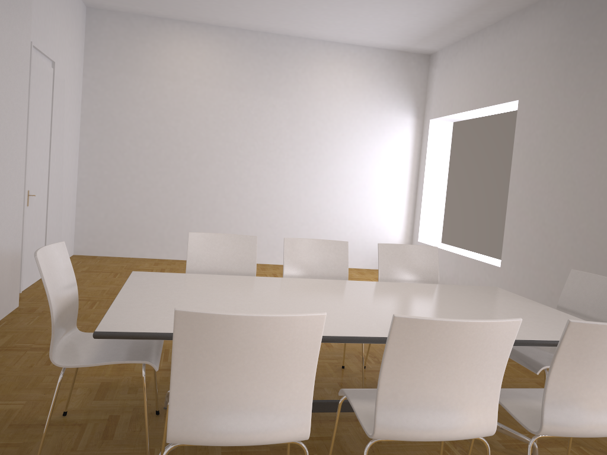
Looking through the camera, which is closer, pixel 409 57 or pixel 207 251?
pixel 207 251

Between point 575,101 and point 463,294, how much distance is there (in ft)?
9.68

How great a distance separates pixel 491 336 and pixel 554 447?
156cm

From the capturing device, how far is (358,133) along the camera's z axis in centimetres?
828

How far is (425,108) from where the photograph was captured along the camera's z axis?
27.7ft

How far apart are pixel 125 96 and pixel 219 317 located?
671 centimetres

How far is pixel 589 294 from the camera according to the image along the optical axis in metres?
3.10

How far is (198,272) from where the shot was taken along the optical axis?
3.54 m

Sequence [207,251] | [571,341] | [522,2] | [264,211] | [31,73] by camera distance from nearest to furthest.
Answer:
1. [571,341]
2. [207,251]
3. [31,73]
4. [522,2]
5. [264,211]

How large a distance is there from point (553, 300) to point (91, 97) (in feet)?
21.1

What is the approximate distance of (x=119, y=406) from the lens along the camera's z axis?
2940mm

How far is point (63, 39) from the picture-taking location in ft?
20.5

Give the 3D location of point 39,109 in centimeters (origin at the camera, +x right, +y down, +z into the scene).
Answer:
(-273, -111, 543)

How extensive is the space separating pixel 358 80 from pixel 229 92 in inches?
79.5

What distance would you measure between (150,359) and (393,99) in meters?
6.82

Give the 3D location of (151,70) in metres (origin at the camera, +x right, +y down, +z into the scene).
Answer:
(-2.19, -2.10, 7.59)

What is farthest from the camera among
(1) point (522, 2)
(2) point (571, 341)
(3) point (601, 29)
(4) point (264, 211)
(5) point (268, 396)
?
(4) point (264, 211)

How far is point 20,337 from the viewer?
3.92 m

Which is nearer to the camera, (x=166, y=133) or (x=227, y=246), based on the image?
(x=227, y=246)

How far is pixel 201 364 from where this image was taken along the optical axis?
1650mm

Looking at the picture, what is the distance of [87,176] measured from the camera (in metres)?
7.53

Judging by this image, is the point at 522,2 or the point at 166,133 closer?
the point at 522,2

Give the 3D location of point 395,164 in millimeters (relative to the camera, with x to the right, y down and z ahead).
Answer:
(1472, -838, 8449)
